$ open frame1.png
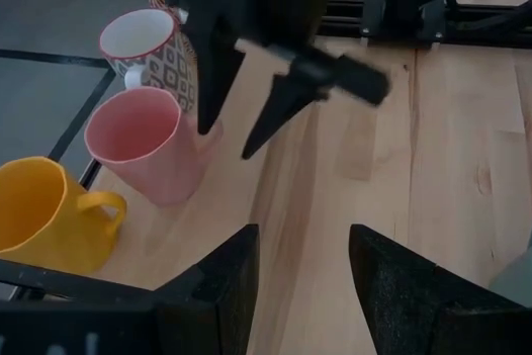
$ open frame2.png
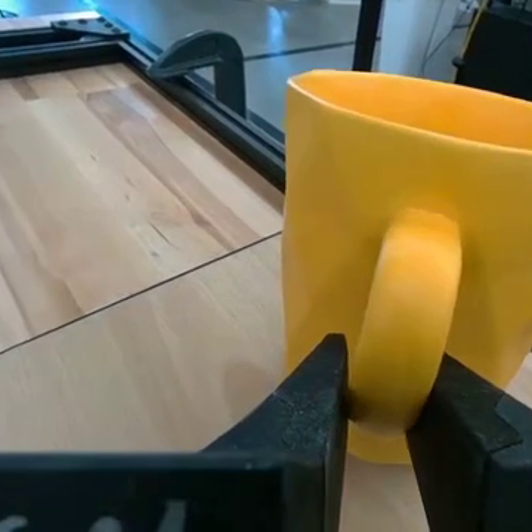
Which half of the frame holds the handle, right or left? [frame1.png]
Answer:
left
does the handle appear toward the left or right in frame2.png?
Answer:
right
